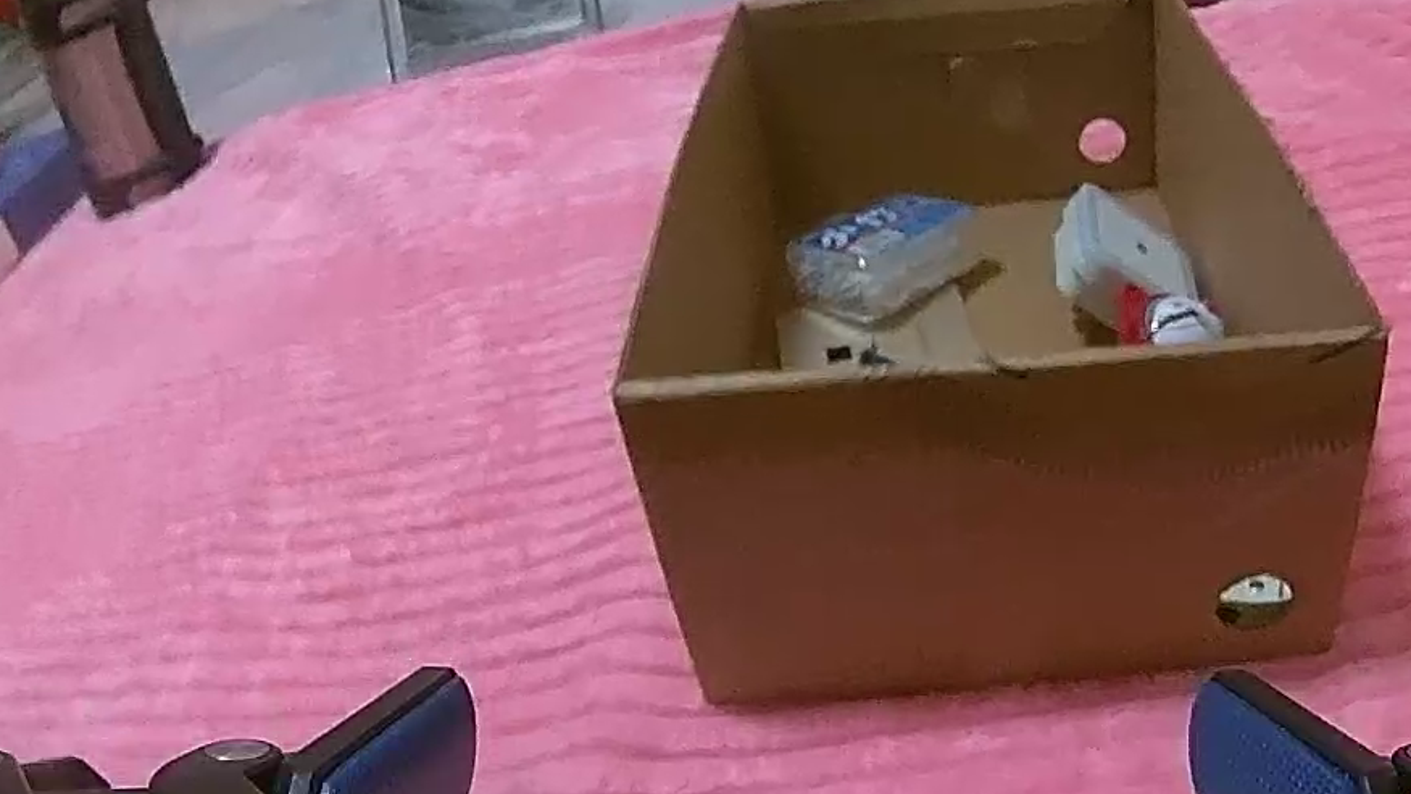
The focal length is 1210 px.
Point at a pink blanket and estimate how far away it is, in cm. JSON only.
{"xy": [194, 442], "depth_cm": 60.4}
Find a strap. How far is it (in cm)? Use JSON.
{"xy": [105, 71], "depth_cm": 90.7}
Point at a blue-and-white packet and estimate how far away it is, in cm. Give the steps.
Pixel: (879, 249)
Opposite edges: (800, 298), (971, 225)
Apparent span = sqrt((971 - 800)^2 + (298 - 225)^2) = 186 px
Real span: about 8.8 cm
Distance = focal length * real span / apparent span = 1210 * 8.8 / 186 = 57.2 cm
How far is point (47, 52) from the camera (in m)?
0.878
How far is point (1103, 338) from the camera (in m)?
0.527
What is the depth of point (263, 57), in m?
1.298
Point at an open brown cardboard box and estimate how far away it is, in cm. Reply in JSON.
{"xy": [1000, 523], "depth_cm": 34.1}
